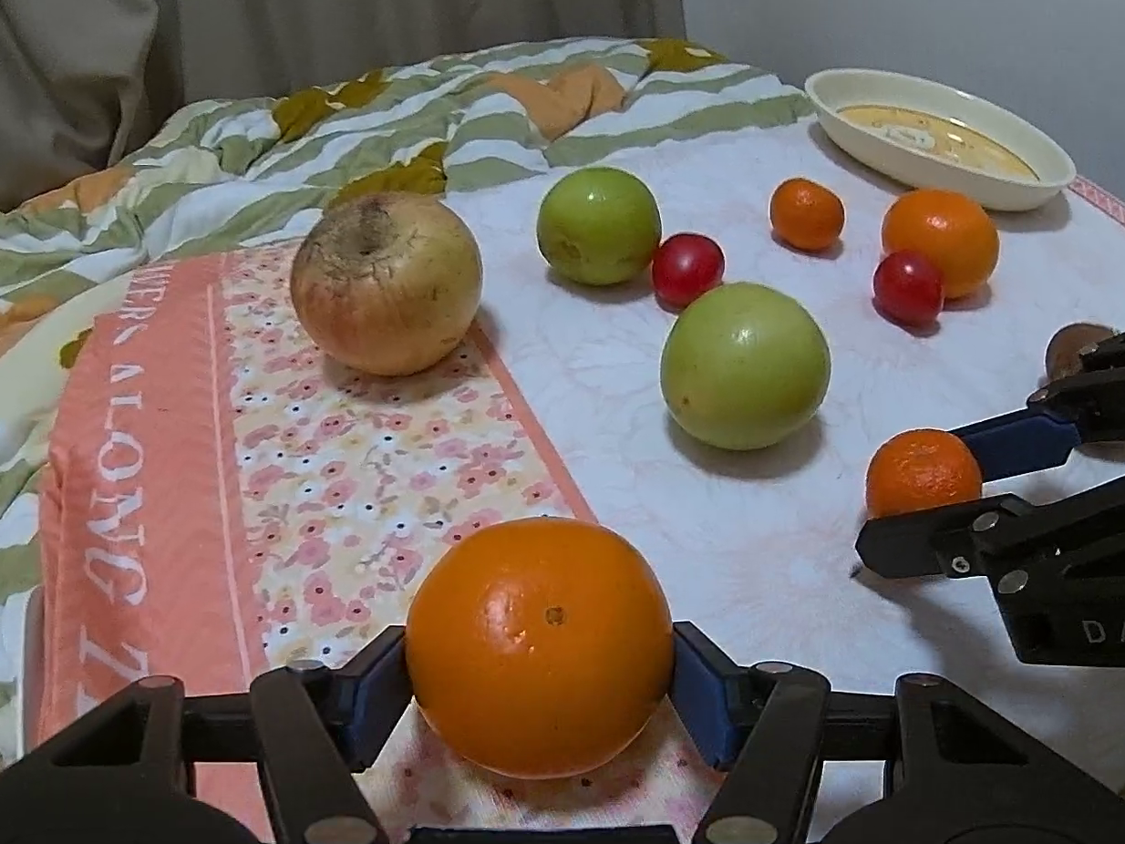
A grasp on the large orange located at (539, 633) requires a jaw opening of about 5.5 cm.
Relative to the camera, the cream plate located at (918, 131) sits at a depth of 39.9 cm.
